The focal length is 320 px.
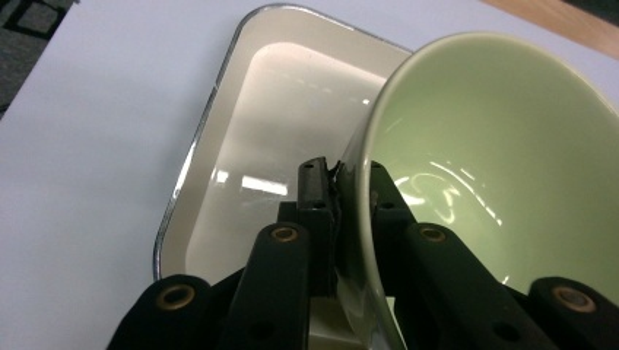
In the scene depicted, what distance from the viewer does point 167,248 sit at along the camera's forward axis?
10.3 centimetres

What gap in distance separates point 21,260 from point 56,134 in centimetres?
4.5

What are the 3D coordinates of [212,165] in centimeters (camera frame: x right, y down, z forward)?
(-3.9, -0.4, 12.9)

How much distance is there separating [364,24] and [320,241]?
158 millimetres

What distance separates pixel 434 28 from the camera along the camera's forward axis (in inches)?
8.29

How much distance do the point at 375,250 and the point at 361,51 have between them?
134 millimetres

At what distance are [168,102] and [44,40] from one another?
2.878ft

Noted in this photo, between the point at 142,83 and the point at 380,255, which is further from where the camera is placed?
the point at 142,83

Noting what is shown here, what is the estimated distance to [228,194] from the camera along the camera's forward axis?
0.416 ft

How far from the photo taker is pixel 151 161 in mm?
124

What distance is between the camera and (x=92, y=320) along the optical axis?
10.0 centimetres

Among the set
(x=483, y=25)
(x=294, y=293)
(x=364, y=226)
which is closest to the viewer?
(x=294, y=293)

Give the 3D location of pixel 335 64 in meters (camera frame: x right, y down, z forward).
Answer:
(0.015, -0.059, 0.171)

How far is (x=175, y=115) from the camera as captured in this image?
13.3 centimetres

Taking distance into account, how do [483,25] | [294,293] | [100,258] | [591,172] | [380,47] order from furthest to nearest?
[483,25]
[380,47]
[591,172]
[100,258]
[294,293]

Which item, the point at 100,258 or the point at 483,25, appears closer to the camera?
the point at 100,258

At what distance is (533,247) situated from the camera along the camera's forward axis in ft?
0.51

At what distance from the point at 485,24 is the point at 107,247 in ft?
0.90

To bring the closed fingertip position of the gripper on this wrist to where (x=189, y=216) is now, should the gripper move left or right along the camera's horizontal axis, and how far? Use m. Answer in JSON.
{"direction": "left", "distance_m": 0.054}

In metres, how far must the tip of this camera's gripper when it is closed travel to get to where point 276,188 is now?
0.03

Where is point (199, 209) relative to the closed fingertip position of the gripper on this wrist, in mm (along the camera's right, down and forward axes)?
(-52, 7, 9)

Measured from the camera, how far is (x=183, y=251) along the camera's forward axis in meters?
0.11

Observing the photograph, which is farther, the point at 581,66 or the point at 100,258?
the point at 581,66

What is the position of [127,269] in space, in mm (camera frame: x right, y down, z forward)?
(-62, 32, 108)

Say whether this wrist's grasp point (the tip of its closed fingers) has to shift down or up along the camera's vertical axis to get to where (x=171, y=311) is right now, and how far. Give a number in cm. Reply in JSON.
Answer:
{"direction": "down", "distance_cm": 1.7}

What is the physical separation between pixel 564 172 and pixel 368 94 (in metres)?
0.10

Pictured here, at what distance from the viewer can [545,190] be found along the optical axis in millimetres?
151
